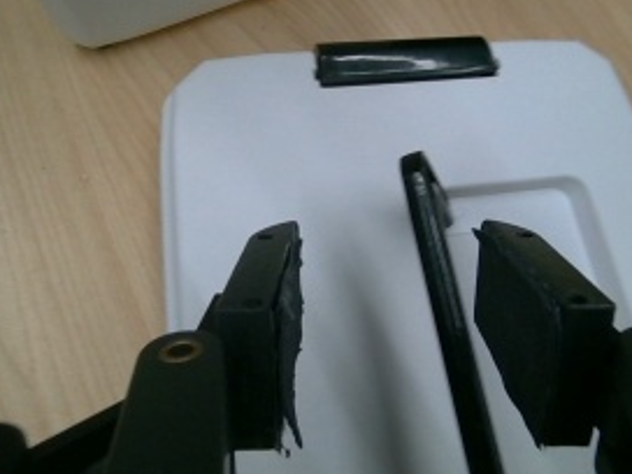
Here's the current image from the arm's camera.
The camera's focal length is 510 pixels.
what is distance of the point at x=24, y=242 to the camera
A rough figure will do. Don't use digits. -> Seven inches.
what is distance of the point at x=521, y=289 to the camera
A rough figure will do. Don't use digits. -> Three inches.
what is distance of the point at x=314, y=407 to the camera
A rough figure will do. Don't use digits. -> Six inches.
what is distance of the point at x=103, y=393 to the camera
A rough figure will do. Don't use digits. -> Seven inches.
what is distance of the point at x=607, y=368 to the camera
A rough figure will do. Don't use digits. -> Three inches.
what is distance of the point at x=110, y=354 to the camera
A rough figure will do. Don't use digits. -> Seven inches.
